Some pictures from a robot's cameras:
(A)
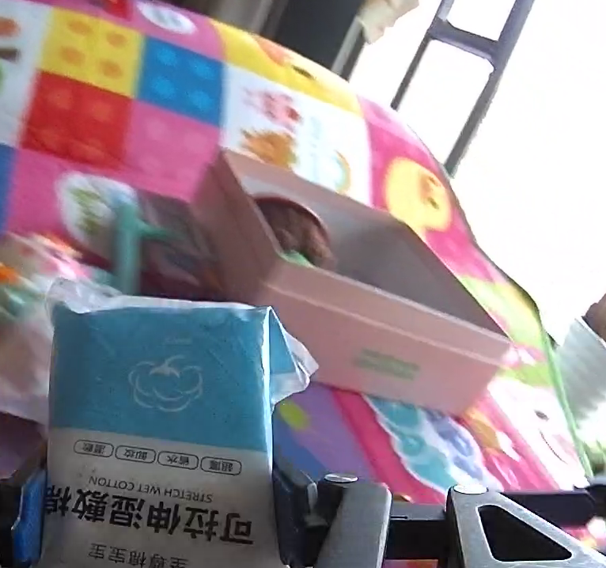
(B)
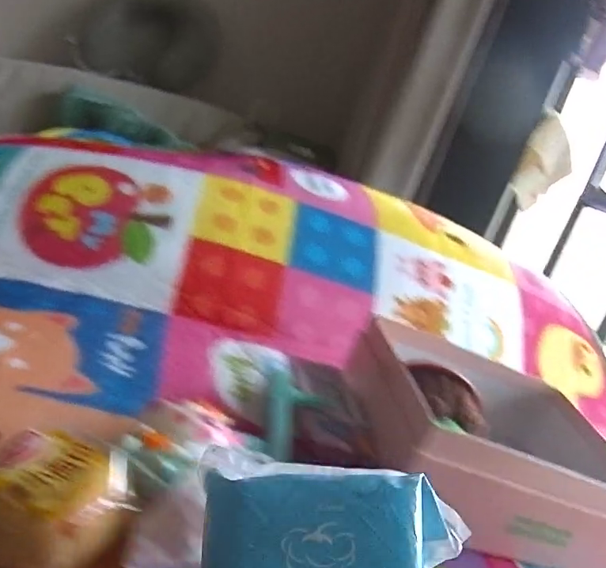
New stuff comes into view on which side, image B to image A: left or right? right
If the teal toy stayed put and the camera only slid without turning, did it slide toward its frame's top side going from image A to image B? yes
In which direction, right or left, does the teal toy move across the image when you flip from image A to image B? right
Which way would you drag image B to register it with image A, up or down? up
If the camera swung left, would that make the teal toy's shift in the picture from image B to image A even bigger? no
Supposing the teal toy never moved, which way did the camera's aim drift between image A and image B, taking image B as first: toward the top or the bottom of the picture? the bottom
